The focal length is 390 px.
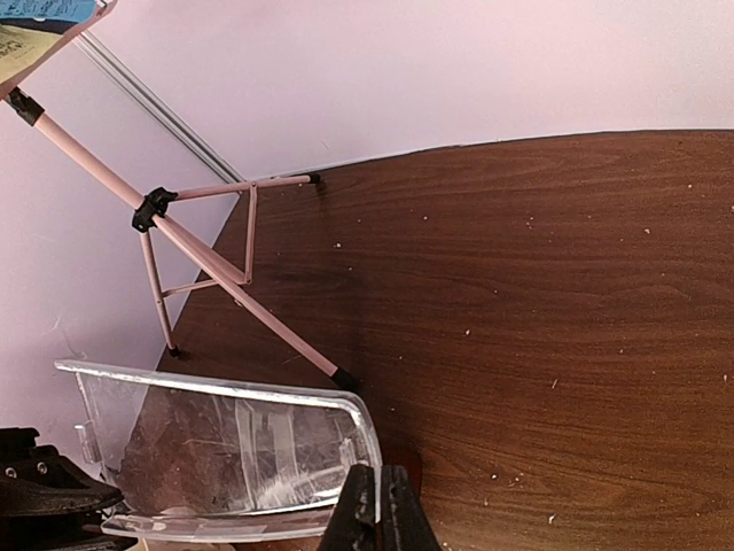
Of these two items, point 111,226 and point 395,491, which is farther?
point 111,226

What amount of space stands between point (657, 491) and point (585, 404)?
0.347ft

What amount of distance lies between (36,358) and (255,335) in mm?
448

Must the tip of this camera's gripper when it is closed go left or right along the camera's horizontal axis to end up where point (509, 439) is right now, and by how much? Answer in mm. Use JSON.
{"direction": "right", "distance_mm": 124}

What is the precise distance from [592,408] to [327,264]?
0.396 metres

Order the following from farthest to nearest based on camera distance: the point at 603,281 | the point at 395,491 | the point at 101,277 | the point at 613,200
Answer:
the point at 101,277, the point at 613,200, the point at 603,281, the point at 395,491

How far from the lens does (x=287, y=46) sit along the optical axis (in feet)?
1.630

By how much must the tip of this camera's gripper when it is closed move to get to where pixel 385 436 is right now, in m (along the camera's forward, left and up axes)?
(0.292, -0.013, -0.116)

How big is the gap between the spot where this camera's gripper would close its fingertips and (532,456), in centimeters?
27.2

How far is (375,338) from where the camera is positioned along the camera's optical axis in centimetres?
45.4

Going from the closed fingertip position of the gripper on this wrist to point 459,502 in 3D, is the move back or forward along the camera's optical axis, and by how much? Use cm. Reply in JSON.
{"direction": "forward", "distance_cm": 21.7}

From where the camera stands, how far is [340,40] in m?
0.464

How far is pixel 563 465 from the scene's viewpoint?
0.280 m

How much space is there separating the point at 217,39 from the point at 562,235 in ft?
1.892

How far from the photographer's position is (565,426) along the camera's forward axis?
29.7cm

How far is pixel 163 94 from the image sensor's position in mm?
670

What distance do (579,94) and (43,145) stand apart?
2.877 ft

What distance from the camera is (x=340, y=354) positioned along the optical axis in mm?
469

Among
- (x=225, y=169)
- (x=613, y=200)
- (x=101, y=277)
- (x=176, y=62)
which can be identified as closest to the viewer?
(x=613, y=200)

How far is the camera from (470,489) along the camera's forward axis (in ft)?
1.017

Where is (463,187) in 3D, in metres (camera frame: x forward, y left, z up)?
(0.505, -0.123, 0.114)

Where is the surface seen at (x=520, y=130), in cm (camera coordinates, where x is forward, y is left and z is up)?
(49.3, -20.6, 19.8)

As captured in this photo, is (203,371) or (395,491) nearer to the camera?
(395,491)

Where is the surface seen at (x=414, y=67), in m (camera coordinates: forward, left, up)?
(0.468, -0.057, 0.273)

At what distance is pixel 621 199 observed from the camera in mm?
374

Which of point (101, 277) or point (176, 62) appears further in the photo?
point (101, 277)

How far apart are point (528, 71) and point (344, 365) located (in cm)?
42.5
